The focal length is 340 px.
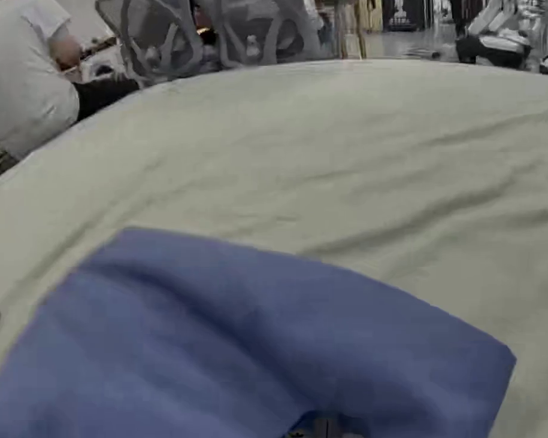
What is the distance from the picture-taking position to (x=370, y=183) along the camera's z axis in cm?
29.1

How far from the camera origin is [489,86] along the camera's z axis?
54.8 centimetres

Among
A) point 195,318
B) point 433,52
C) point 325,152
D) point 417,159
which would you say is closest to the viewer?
point 195,318

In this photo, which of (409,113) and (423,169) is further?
(409,113)

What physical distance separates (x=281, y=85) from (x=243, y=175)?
0.44m

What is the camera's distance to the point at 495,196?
0.24 meters

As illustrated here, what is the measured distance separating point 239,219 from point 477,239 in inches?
7.25

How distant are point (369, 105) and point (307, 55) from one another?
3.409ft

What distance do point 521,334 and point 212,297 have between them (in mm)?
158

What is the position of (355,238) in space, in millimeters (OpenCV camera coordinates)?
(56, 13, 231)

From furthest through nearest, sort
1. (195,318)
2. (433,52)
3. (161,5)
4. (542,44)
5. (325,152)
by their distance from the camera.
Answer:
(433,52)
(542,44)
(161,5)
(325,152)
(195,318)

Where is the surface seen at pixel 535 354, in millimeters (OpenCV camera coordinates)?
(132, 66, 127)

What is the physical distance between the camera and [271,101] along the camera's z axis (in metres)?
0.61

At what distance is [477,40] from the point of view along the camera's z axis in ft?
8.93

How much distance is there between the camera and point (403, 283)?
0.617 ft

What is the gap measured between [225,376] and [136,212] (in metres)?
0.25

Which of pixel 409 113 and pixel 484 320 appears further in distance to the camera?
pixel 409 113

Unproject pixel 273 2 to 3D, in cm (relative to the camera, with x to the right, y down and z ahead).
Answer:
(-3.6, -85.8, 119.4)

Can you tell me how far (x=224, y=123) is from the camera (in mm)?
543

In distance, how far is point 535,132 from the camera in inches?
13.50

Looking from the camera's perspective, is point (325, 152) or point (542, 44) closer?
point (325, 152)

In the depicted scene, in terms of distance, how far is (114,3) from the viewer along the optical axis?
141.7 cm

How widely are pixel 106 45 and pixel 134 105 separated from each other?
76.68 inches
